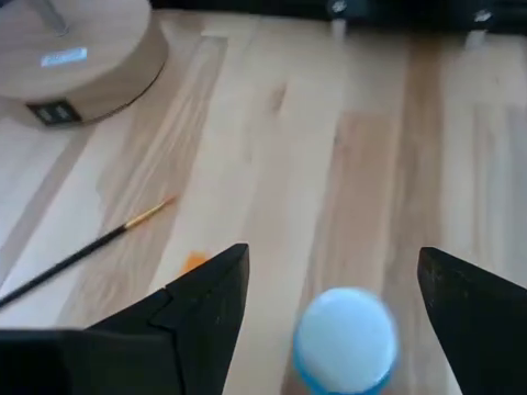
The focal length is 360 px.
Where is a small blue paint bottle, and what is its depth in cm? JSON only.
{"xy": [345, 340], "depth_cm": 9.2}
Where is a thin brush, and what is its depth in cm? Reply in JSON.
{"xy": [66, 263], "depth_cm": 21.6}
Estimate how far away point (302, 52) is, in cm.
29.2
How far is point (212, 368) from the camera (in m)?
0.076
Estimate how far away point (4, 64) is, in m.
0.258
